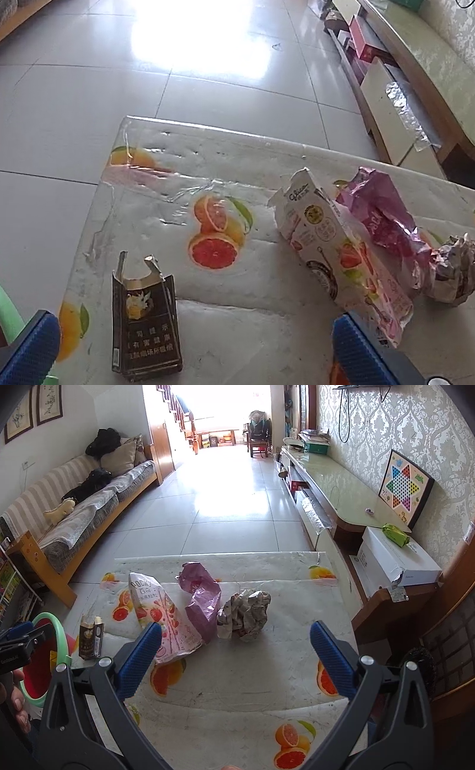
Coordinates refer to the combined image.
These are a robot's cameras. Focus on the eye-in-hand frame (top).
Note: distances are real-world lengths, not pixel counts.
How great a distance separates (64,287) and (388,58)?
131.6 cm

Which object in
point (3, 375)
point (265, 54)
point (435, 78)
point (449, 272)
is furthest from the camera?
point (265, 54)

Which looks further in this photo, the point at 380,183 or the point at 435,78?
the point at 435,78

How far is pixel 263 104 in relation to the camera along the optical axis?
1.220 metres

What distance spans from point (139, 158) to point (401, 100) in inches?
36.05

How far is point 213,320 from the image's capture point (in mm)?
242

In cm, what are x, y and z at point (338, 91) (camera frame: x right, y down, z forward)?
(45.9, -45.5, 143.1)

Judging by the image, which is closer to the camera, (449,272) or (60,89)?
(449,272)

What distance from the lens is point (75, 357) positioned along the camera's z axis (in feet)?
0.649

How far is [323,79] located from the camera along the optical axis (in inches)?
57.93

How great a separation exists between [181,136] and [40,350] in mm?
302

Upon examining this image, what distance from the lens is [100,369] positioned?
198 millimetres

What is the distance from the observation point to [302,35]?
1787mm

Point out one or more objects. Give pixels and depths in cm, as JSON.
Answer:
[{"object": "low TV cabinet", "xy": [417, 60], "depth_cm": 89.2}, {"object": "dark cigarette pack", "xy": [146, 324], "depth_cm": 21.2}, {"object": "crumpled purple wrapper", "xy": [379, 220], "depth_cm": 31.8}, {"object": "pink-and-white Pocky snack bag", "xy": [343, 261], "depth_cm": 23.3}]

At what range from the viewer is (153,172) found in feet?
1.057

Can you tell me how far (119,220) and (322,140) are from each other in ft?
3.237

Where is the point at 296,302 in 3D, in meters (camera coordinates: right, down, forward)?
(0.050, 0.089, 0.267)

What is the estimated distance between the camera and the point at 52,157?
0.858 metres
